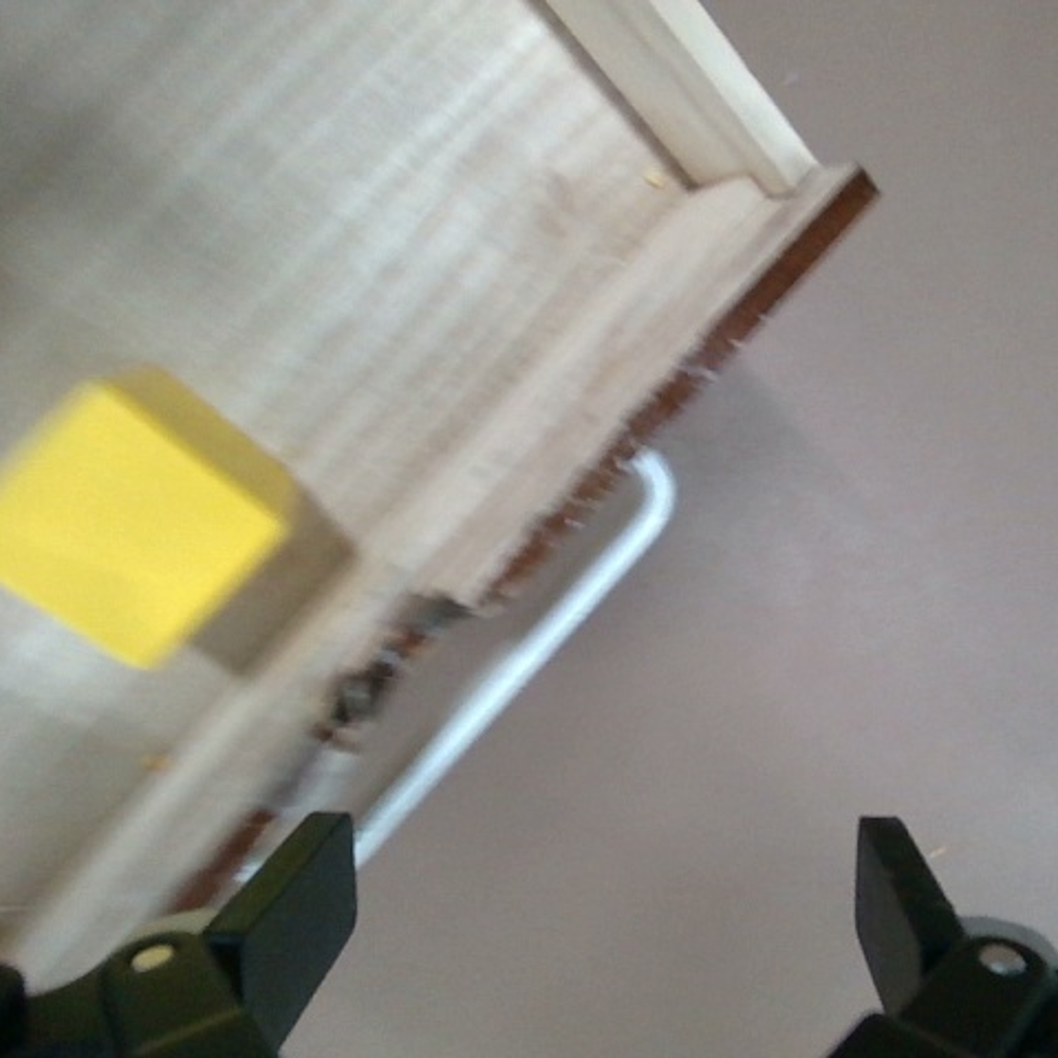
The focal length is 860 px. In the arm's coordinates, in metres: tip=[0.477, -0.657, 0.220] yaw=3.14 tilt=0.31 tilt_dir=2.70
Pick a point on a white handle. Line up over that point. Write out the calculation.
White handle: at (541, 629)
Where the gripper would land: (491, 573)
Error right in the image ≈ 0.003 m
Error up in the image ≈ 0.016 m (measured in the arm's xy plane; from this camera angle, the point appears below the landing spot)
Image right, in the arm's axes = (cos(yaw), sin(yaw)) = (cos(3.14), sin(3.14)) = (-1.000, 0.002)
Image up, in the arm's axes = (-sin(yaw), cos(yaw)) = (-0.002, -1.000)
Move = error right · image right + error up · image up = 0.003 · (-1.000, 0.002) + 0.016 · (-0.002, -1.000) = (-0.003, -0.016) m
New position = tip + move = (0.477, -0.657) + (-0.003, -0.016) = (0.474, -0.673) m
Distance to move = √((-0.003)² + (-0.016)²) = 0.016 m
Lined up before the move (within 0.02 m)? 0.016 < 0.02, so yes
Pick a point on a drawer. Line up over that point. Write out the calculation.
Drawer: at (389, 221)
Where the gripper would land: (491, 573)
Error right in the image ≈ -0.031 m
Error up in the image ≈ 0.132 m
Image right, in the arm's axes = (cos(yaw), sin(yaw)) = (cos(3.14), sin(3.14)) = (-1.000, 0.002)
Image up, in the arm's axes = (-sin(yaw), cos(yaw)) = (-0.002, -1.000)
Move = error right · image right + error up · image up = -0.031 · (-1.000, 0.002) + 0.132 · (-0.002, -1.000) = (0.031, -0.132) m
New position = tip + move = (0.477, -0.657) + (0.031, -0.132) = (0.508, -0.789) m
Distance to move = √(0.031² + (-0.132)²) = 0.136 m
Lined up before the move (within 0.02 m)? 0.136 ≥ 0.02, so no
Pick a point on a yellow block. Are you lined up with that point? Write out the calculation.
Yellow block: at (113, 541)
Where the gripper would land: (491, 573)
Error right in the image ≈ -0.094 m
Error up in the image ≈ 0.058 m
Image right, in the arm's axes = (cos(yaw), sin(yaw)) = (cos(3.14), sin(3.14)) = (-1.000, 0.002)
Image up, in the arm's axes = (-sin(yaw), cos(yaw)) = (-0.002, -1.000)
Move = error right · image right + error up · image up = -0.094 · (-1.000, 0.002) + 0.058 · (-0.002, -1.000) = (0.094, -0.058) m
New position = tip + move = (0.477, -0.657) + (0.094, -0.058) = (0.571, -0.715) m
Distance to move = √(0.094² + (-0.058)²) = 0.110 m
Lined up (within 0.02 m)? 0.110 ≥ 0.02, so no
